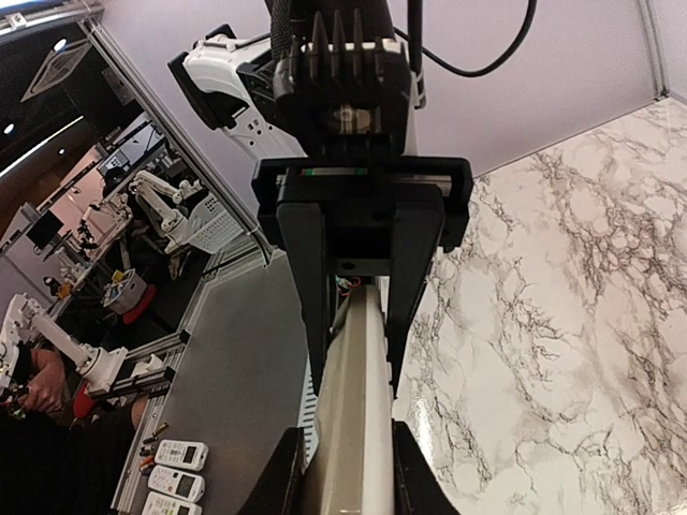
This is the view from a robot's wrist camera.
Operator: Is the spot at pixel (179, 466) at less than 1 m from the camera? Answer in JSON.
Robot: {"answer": true}
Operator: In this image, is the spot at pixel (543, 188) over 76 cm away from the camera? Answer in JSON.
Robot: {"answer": false}
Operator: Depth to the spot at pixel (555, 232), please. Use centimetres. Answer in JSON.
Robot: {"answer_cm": 47.1}
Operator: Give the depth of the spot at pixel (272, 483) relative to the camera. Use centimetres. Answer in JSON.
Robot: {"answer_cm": 6.6}
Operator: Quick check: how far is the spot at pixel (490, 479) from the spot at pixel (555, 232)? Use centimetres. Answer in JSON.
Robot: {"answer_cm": 34.9}
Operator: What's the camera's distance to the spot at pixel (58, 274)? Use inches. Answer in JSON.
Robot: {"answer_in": 100.4}
